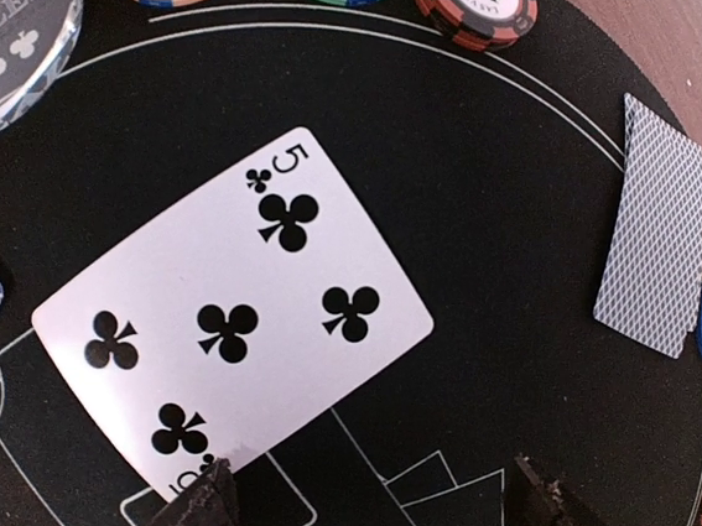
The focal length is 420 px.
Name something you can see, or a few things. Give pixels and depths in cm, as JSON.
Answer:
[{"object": "mat", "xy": [523, 217], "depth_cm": 11.5}]

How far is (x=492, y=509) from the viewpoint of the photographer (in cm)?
11.3

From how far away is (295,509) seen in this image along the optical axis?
0.323 feet

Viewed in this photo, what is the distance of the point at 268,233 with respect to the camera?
9.8cm

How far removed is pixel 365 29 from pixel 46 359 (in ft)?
0.396

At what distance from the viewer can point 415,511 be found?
107 mm

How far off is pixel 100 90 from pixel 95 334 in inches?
2.37

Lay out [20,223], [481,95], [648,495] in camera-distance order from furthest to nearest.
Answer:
[648,495] > [481,95] > [20,223]

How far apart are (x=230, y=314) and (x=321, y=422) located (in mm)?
35

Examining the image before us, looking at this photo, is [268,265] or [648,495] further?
[648,495]

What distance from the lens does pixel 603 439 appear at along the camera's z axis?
0.410 ft

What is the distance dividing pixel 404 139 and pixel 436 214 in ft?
0.071

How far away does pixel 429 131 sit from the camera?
10.8cm

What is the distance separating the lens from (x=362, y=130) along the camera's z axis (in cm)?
10.4

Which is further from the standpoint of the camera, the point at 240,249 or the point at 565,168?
the point at 565,168

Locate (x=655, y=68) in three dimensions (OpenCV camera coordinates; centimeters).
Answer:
(13.6, -8.8, 14.0)

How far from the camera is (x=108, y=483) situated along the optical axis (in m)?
0.087

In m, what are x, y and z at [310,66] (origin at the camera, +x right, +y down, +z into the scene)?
(-0.011, -0.051, 0.101)
